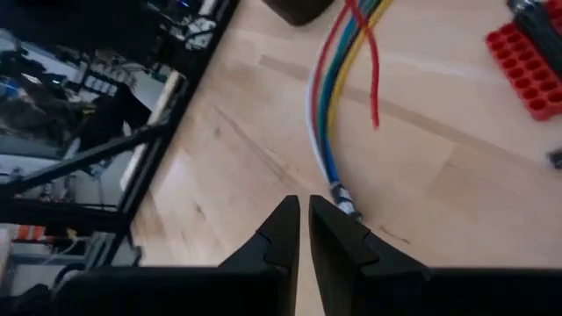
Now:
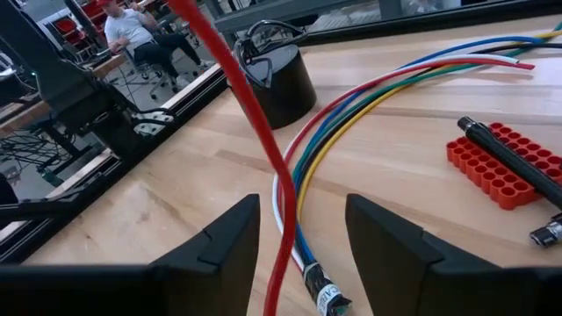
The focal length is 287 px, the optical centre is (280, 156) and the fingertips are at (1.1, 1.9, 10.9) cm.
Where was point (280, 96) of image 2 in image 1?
out of view
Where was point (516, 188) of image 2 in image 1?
[549, 99]
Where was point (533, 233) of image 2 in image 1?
[551, 155]
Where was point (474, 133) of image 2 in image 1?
[523, 19]
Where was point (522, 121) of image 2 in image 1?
out of view
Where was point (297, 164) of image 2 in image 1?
[328, 69]
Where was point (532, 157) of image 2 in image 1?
out of view
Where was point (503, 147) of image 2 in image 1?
[553, 39]
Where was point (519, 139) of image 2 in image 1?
out of view
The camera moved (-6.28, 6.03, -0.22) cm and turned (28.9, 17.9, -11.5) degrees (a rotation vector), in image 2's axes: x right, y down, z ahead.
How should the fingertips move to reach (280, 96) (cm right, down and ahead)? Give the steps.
Same point in image 1: out of view, so can't triangulate
Estimated depth ≈ 35.7 cm
Right of the camera = (x - centre x) * depth / focal length = (280 - 280) * 35.7 / 287 = 0.0 cm
Down from the camera = (y - centre y) * depth / focal length = (96 - 156) * 35.7 / 287 = -7.5 cm
From the fingertips = (right, down, depth) - fingertips = (0.0, -7.5, 35.7) - (1.1, 1.9, 10.9) = (-1.1, -9.4, 24.8) cm
Between the fingers? no
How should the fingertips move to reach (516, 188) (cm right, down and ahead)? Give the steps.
Same point in image 1: (549, 99)
Lens distortion: small
Without the rotation = (549, 99) rotated by (-28.9, -17.9, 11.5) degrees = (418, 285)
Disparity in x = 418 - 516 = -98 px
Pixels from centre = 418 - 280 = 138 px
Depth = (focal length * move right - pixels from centre * move ahead) / disparity = (287 * (-6.28) - 138 * (-0.22)) / (-98) = (-1802.36 - (-30.36)) / (-98) = -1772 / (-98) = 18.1 cm
Right of the camera ≈ 15.1 cm
Down from the camera ≈ 2.1 cm
From the fingertips = (right, down, depth) - fingertips = (15.1, 2.1, 18.1) - (1.1, 1.9, 10.9) = (14.0, 0.2, 7.2) cm
Between the fingers? no
